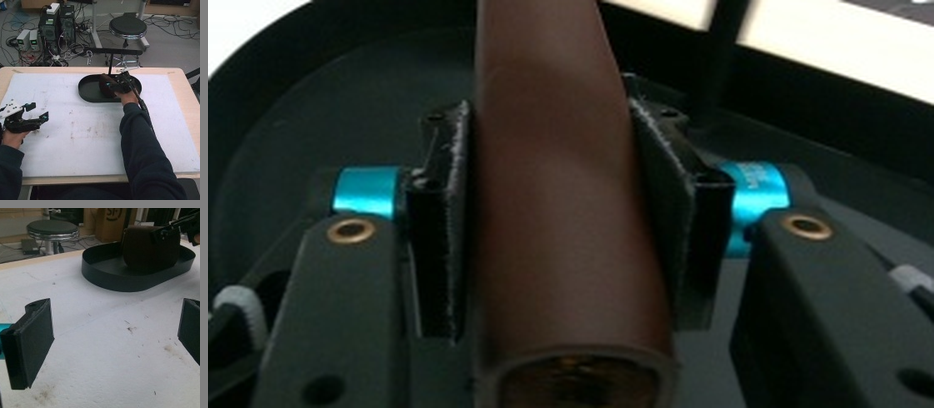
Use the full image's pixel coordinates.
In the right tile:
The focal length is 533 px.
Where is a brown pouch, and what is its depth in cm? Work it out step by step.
Location: (556, 165)
Edge pixels: (474, 208), (641, 205)
Size in the image = √((641 - 474)² + (208 - 205)²) = 167 px
True size ≈ 2.8 cm
Depth = focal length · true size / size in the image = 533 · 2.8 / 167 = 8.9 cm
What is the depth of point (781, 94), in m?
0.170
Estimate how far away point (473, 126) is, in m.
0.108
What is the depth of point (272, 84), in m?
0.204
